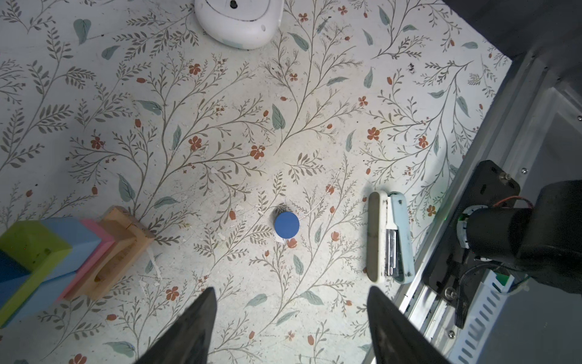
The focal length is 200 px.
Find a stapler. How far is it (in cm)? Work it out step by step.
Location: (389, 255)
Endpoints: (367, 237), (409, 237)
Apparent size = 409 − 367 = 42 px
Real size ≈ 4.9 cm
Depth = focal length × real size ÷ apparent size = 200 × 4.9 ÷ 42 = 23.3 cm
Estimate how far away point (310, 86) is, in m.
0.283
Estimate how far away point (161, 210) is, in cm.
23.7
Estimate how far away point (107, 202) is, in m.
0.230
